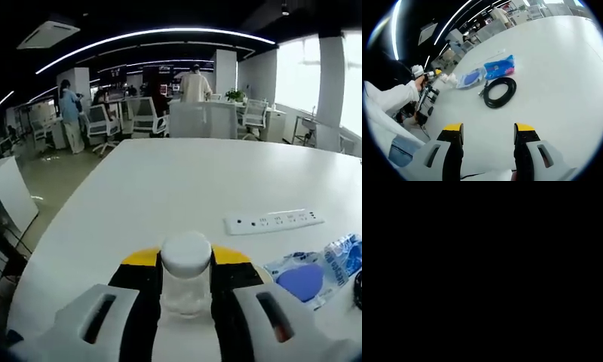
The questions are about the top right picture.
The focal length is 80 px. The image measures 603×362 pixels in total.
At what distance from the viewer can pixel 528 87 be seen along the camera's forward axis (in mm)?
186

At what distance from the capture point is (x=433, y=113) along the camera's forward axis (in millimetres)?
548

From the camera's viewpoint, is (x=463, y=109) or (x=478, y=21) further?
(x=478, y=21)

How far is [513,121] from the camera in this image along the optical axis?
0.159 metres

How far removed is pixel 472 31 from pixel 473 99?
372.0 cm

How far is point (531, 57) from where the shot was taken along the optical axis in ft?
0.791

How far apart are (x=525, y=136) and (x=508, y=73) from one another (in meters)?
0.223

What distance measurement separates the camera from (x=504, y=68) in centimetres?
28.1

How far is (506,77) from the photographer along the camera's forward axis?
0.817 ft

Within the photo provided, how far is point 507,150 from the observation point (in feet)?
0.407

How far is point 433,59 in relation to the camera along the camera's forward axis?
4.198 meters

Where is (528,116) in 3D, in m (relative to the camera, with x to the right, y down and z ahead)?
(0.088, 0.060, 0.146)

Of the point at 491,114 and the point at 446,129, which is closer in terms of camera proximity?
the point at 446,129

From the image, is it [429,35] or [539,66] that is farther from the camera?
[429,35]

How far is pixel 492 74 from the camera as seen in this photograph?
31.2cm

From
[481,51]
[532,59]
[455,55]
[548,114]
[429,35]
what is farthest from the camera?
[455,55]

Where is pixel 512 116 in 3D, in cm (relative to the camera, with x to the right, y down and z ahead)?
(5.8, 6.5, 17.0)

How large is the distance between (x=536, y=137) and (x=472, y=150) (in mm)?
181

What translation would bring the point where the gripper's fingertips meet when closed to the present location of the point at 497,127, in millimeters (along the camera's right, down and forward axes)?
(15, 39, 46)

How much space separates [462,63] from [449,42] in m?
3.295

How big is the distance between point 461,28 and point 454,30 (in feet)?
5.721

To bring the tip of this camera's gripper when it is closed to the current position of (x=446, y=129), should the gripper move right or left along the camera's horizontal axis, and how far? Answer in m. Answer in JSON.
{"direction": "left", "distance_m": 0.062}

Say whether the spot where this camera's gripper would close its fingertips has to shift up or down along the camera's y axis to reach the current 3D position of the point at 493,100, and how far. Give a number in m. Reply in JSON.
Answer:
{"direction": "up", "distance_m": 0.021}

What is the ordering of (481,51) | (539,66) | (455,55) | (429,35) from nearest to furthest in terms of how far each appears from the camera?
(539,66)
(481,51)
(429,35)
(455,55)

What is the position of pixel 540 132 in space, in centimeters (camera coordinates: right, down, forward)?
(10.2, 8.4, 10.8)

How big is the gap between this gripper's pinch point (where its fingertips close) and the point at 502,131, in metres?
0.060

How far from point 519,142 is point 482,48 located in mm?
779
